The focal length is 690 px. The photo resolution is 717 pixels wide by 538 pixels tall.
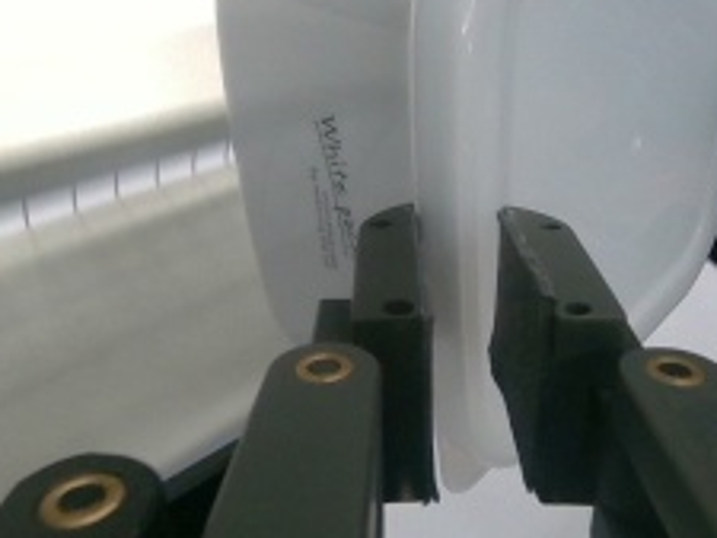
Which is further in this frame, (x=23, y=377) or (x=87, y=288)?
(x=87, y=288)

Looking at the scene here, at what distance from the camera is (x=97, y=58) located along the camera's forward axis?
46.2 centimetres

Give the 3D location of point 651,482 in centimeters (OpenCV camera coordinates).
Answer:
(2.8, 2.0, 6.2)

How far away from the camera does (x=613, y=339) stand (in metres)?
0.08

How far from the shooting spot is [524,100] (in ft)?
0.46

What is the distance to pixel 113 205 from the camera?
15.54 inches

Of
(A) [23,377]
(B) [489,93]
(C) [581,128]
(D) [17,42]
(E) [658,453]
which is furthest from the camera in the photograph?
(D) [17,42]

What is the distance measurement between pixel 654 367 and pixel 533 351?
0.02 m

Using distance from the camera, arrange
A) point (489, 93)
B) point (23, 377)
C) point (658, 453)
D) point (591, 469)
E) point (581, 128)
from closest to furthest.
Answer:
1. point (658, 453)
2. point (591, 469)
3. point (489, 93)
4. point (581, 128)
5. point (23, 377)

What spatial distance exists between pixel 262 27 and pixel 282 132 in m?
0.02

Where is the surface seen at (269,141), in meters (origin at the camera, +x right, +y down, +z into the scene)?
(-0.021, -0.031, 0.171)

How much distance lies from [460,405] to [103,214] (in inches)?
11.97

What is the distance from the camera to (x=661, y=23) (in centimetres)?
16.1

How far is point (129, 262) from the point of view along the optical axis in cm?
37.1

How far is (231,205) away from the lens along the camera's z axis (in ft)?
1.39

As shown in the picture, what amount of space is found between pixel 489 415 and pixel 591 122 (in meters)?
0.07

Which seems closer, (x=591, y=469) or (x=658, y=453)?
(x=658, y=453)

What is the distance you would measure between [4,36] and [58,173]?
0.333 feet

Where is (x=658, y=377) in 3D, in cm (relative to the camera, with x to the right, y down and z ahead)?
(3.2, 1.2, 7.1)

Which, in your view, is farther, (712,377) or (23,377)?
(23,377)

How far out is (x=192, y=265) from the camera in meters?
0.38

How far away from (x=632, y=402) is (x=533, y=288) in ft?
0.08

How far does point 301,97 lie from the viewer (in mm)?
154
